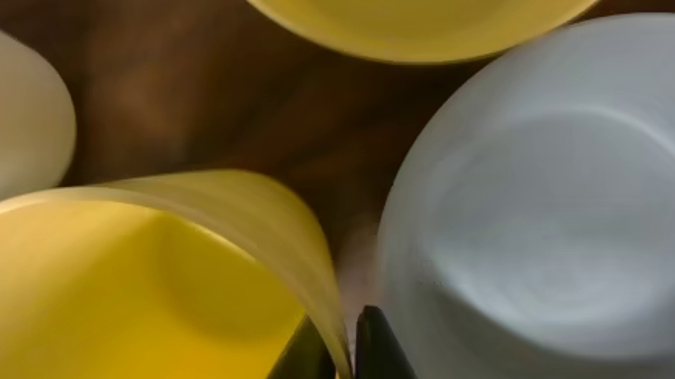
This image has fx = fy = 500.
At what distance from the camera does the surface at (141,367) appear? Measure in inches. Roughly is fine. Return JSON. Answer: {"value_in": 5}
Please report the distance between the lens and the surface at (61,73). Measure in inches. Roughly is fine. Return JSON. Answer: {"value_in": 6}
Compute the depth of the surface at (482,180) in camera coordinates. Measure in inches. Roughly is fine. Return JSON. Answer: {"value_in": 6}
